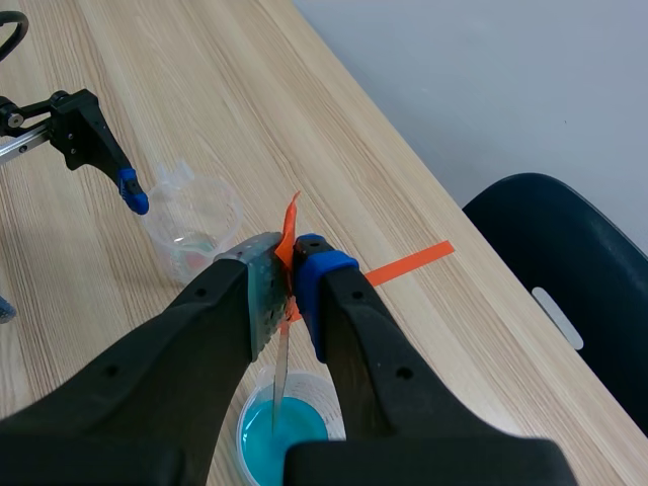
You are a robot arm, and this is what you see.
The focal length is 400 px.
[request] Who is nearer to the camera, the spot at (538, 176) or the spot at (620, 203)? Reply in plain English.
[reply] The closer one is the spot at (538, 176).
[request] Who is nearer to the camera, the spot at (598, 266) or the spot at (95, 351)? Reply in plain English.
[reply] The closer one is the spot at (95, 351).
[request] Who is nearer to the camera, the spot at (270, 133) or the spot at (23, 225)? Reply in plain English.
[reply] The closer one is the spot at (23, 225).
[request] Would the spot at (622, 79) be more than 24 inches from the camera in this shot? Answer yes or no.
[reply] yes
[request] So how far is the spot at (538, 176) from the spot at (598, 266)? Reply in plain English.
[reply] It's about 6.2 inches.
